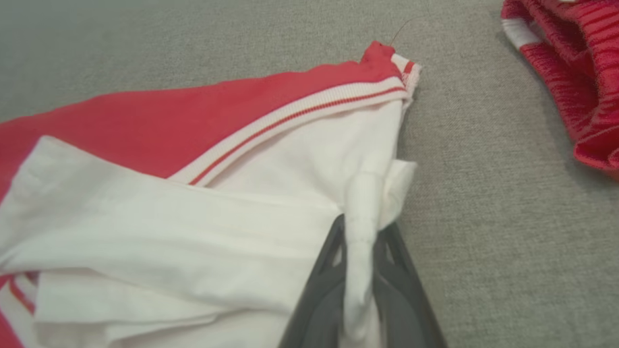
### Could you estimate how far the surface at (559, 313) is from the camera? Roughly is fine. Say it as you would aloud.
nine centimetres

### Relative to the camera, is the surface at (389, 100) nearer than the garment at (195, 117)?
yes

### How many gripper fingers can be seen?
Two

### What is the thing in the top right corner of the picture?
It is a crumpled piece of red fabric with some white on it.

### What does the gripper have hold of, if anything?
It is pinching a fold of white fabric between its dark fingers.

### how far is the garment at (195, 117) from the surface at (266, 94) in real life
Roughly is fine. Say it as you would aloud.
three centimetres

